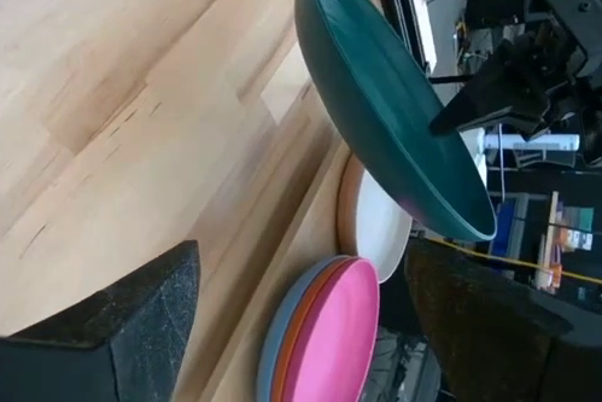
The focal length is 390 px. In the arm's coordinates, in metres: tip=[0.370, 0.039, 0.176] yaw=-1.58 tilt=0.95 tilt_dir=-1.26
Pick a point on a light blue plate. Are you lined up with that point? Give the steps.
Light blue plate: at (278, 328)
Where the gripper would land if it went straight down: (25, 198)
Offset right in the image ≈ 0.153 m
Offset up in the image ≈ -0.117 m
Image right, in the arm's axes = (cos(yaw), sin(yaw)) = (cos(-1.58), sin(-1.58)) = (-0.009, -1.000)
Image up, in the arm's axes = (-sin(yaw), cos(yaw)) = (1.000, -0.009)
Move = offset right × image right + offset up × image up = 0.153 × (-0.009, -1.000) + (-0.117) × (1.000, -0.009) = (-0.118, -0.152) m
New position = tip + move = (0.370, 0.039) + (-0.118, -0.152) = (0.252, -0.113) m
Distance to move = √((-0.118)² + (-0.152)²) = 0.192 m
Lined up (within 0.02 m)? 0.192 ≥ 0.02, so no
